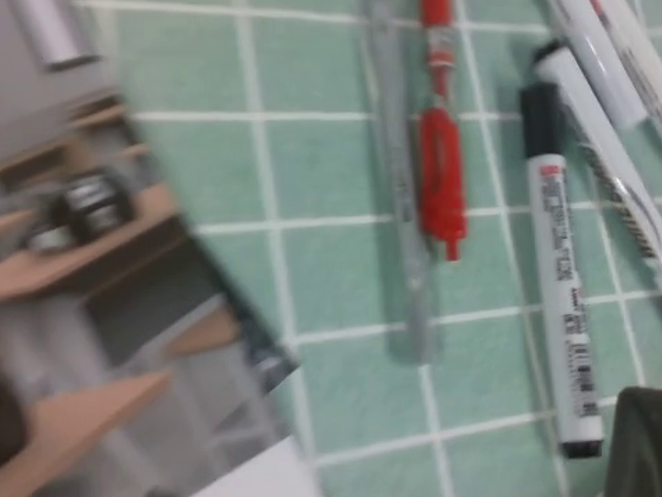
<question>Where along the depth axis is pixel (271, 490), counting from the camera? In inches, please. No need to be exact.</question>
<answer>10 in</answer>
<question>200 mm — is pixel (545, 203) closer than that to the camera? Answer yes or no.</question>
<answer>no</answer>
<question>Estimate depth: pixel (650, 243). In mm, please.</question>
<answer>335 mm</answer>
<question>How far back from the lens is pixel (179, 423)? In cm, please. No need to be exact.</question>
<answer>26 cm</answer>
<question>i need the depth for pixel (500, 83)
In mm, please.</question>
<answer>343 mm</answer>
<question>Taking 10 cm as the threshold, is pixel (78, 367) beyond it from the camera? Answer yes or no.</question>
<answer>yes</answer>
